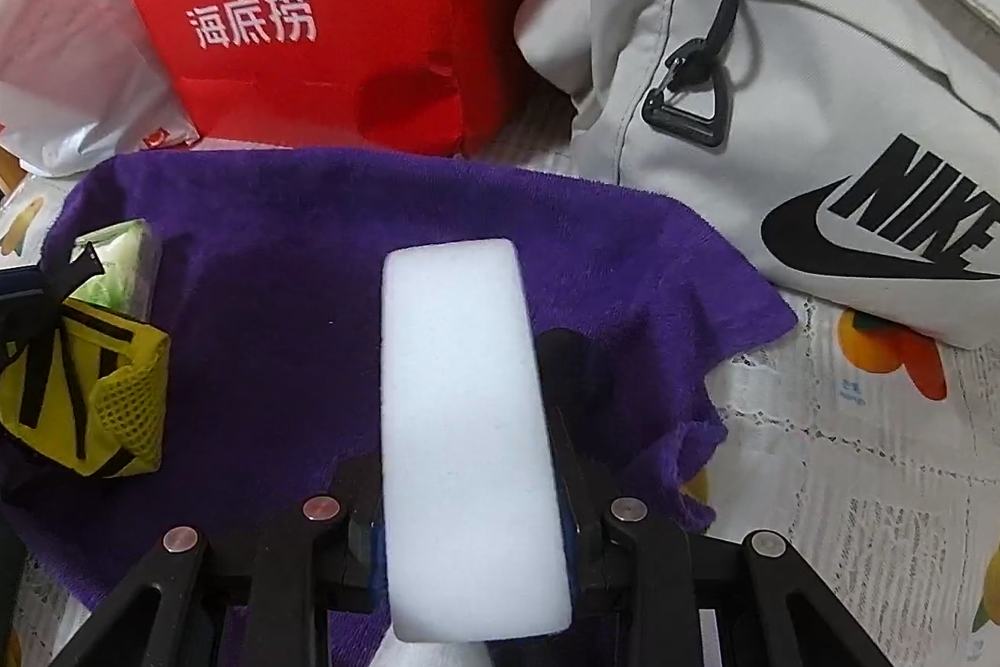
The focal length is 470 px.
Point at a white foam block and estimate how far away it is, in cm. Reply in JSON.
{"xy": [471, 495], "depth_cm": 7.7}
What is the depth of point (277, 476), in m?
0.15
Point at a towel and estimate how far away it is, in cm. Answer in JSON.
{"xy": [275, 244], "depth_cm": 21.2}
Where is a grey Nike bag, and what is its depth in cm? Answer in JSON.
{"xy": [763, 54], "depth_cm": 12.2}
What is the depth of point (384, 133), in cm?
22.1
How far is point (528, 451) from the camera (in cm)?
8.2
